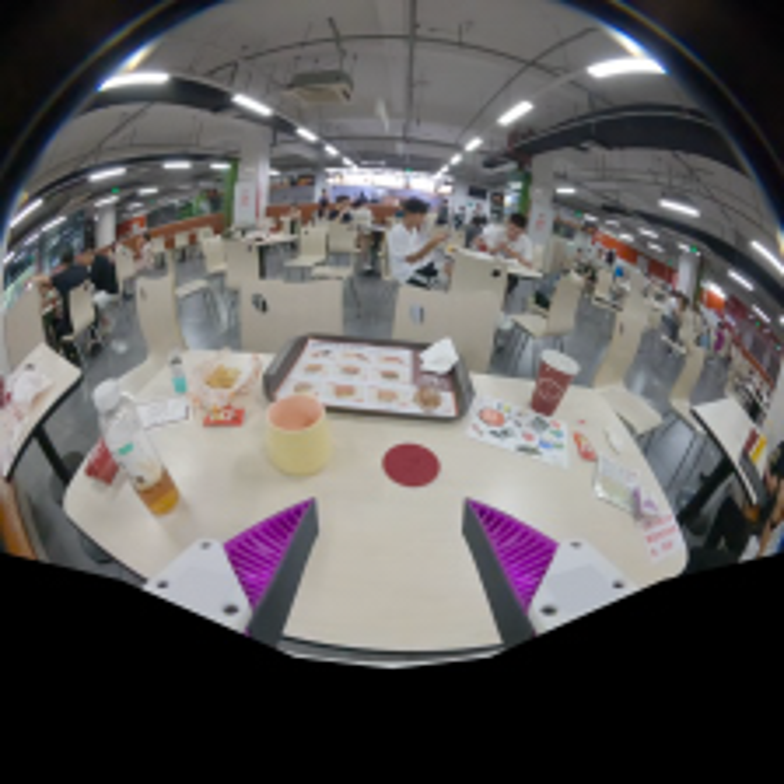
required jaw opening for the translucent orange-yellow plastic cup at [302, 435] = 8 centimetres
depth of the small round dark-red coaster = 47 centimetres
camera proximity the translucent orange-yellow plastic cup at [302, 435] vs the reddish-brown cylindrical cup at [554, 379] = the translucent orange-yellow plastic cup
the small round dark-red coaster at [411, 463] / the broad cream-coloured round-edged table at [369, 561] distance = 18 centimetres
